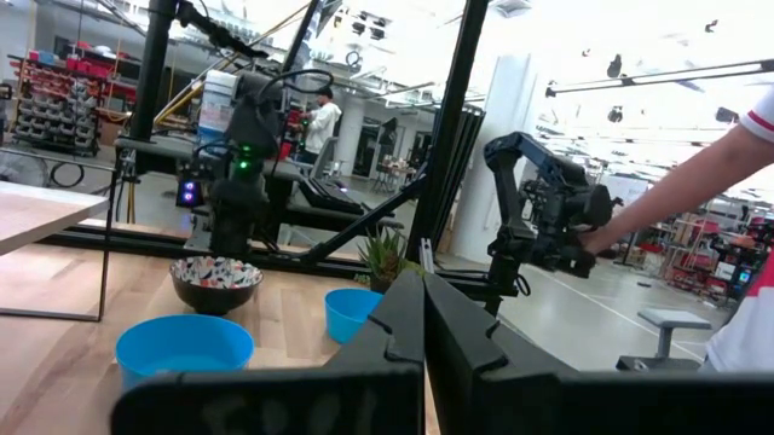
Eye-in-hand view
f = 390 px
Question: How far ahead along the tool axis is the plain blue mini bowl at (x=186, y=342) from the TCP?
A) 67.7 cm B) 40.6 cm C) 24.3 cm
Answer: C) 24.3 cm

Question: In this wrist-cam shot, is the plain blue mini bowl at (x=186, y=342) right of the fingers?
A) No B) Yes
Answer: A) No

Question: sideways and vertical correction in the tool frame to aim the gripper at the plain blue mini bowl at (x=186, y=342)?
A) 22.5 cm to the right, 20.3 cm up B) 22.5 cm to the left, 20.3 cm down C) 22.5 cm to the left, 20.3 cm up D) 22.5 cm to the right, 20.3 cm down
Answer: B) 22.5 cm to the left, 20.3 cm down

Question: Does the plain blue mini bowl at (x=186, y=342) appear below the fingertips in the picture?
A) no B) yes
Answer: B) yes

